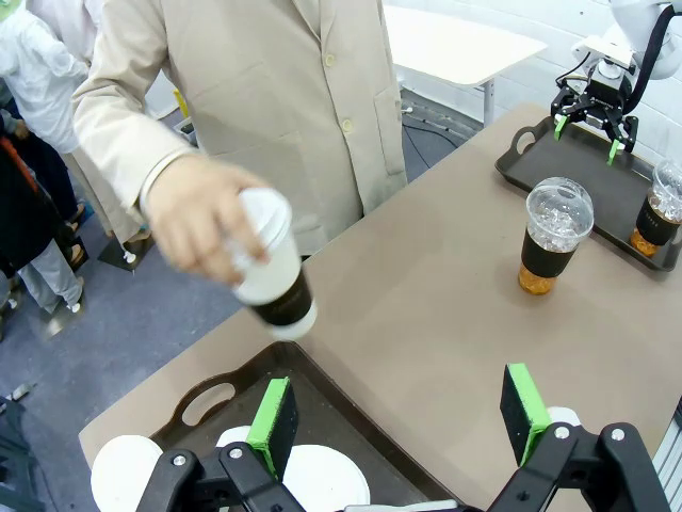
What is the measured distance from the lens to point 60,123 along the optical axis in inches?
49.26

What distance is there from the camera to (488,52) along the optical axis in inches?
43.54

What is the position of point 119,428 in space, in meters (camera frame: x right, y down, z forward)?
(-0.325, 0.245, 0.466)

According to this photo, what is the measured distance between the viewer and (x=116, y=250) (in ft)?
6.620

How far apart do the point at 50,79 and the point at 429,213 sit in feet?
4.996

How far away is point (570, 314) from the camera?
19.08 inches

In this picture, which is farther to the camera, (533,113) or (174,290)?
(174,290)

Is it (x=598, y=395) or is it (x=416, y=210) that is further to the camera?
(x=416, y=210)

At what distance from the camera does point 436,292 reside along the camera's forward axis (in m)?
0.544

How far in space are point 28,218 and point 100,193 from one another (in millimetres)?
406

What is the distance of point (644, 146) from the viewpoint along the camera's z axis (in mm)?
1522

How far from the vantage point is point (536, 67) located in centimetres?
179.1

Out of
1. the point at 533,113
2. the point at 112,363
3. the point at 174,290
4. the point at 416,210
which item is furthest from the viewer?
the point at 174,290

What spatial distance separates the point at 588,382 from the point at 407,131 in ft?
7.313

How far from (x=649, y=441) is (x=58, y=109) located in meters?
1.993

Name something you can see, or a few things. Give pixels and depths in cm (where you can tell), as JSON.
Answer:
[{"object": "smooth white paper cup", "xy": [271, 278]}, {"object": "dark tray", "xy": [362, 426], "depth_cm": 42.9}]

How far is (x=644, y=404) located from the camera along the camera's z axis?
378 mm

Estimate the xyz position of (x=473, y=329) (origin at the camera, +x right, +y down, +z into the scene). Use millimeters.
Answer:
(180, 91, 499)
